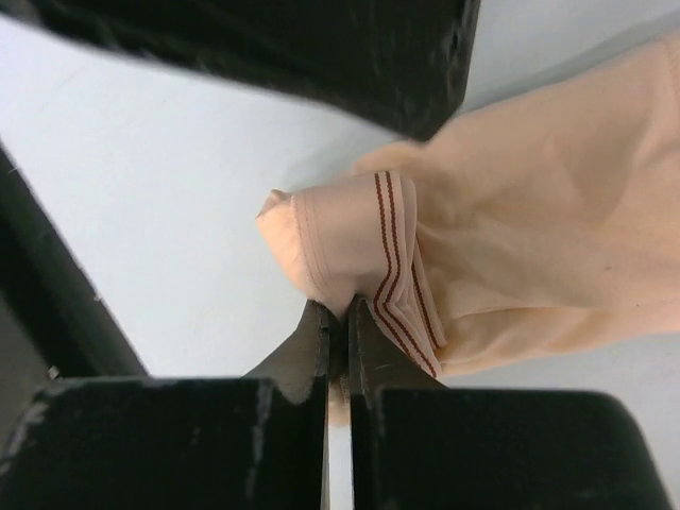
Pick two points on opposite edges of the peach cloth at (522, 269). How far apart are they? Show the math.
True size: about 9.3 cm
Edges: (463, 116), (555, 352)
Size in pixels = sqrt((555 - 463)^2 + (352 - 116)^2) = 253 px
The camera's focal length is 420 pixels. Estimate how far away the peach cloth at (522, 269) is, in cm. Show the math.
Distance from the camera = focal length * true size / size in pixels = 420 * 9.3 / 253 = 15.4 cm
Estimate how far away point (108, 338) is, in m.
0.19
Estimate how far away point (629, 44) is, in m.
0.14
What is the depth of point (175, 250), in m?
0.17
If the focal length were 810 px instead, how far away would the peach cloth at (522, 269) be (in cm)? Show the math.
Distance from the camera = focal length * true size / size in pixels = 810 * 9.3 / 253 = 29.8 cm
